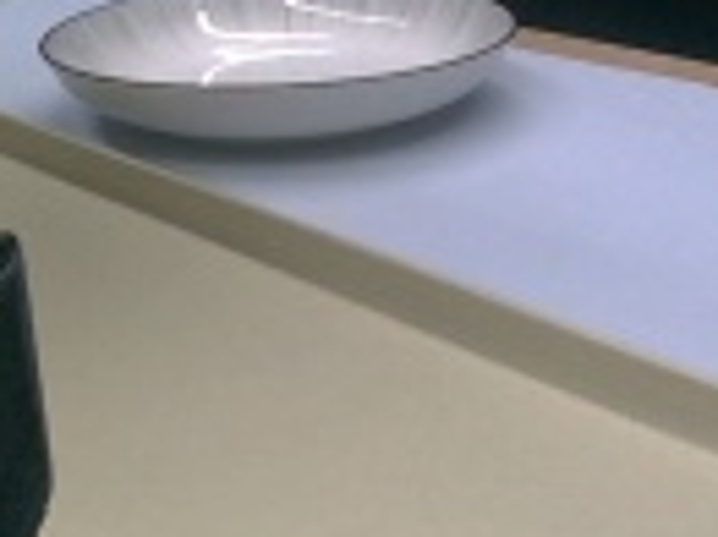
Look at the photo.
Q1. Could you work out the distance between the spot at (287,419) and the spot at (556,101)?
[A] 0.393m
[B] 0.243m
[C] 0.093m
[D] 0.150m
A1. B

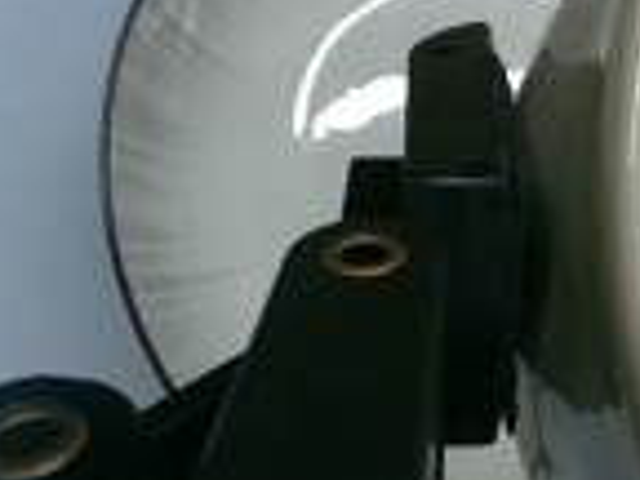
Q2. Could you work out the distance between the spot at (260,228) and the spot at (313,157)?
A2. 0.022m

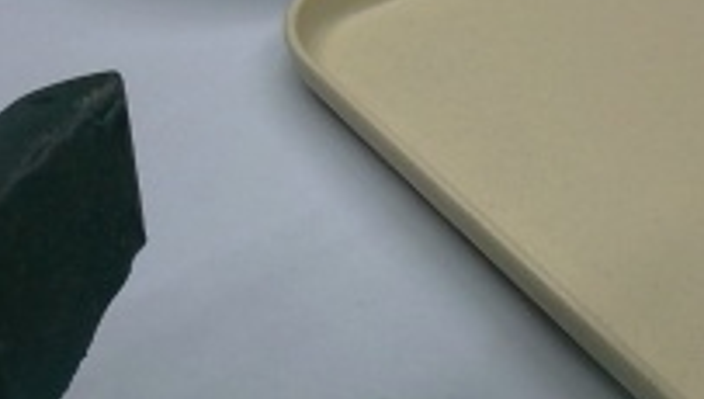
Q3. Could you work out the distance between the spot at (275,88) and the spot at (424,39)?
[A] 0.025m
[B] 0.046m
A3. B

